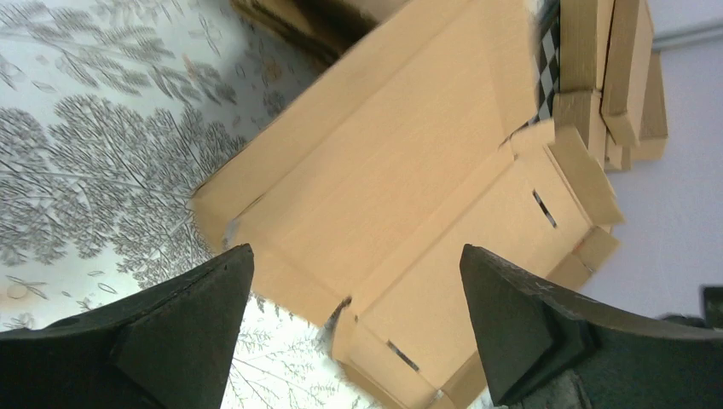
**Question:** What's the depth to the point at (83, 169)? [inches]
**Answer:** The camera is 7.0 in from the point at (83, 169).

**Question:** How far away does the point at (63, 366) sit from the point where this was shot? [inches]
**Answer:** Depth: 2.2 in.

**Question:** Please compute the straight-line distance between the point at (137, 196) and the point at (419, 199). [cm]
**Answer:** My estimate is 17.6 cm.

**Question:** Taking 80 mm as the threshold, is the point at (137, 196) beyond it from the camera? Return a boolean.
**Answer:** true

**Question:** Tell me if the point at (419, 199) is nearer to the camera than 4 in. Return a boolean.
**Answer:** false

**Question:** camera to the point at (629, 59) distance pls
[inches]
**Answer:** Approximately 20.6 in.

